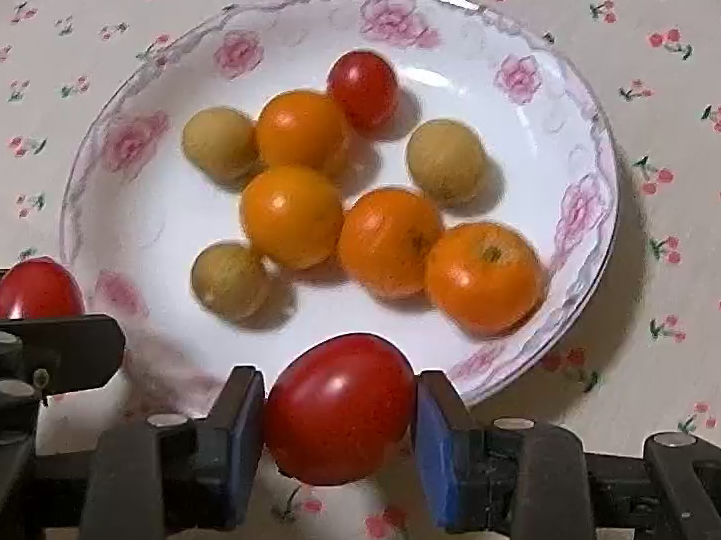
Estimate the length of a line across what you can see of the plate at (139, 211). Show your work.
True span ≈ 18.3 cm
Edges: (62, 205), (616, 185)
Span in pixels = √((616 − 62)² + (205 − 185)²) = 554 px
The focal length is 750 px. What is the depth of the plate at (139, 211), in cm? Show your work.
Distance from the camera = focal length × true span / span in pixels = 750 × 18.3 / 554 = 24.8 cm
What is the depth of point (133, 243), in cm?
25.5
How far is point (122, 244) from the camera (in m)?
0.252
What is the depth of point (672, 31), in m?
0.292
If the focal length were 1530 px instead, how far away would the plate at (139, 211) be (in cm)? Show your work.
Distance from the camera = focal length × true span / span in pixels = 1530 × 18.3 / 554 = 50.5 cm
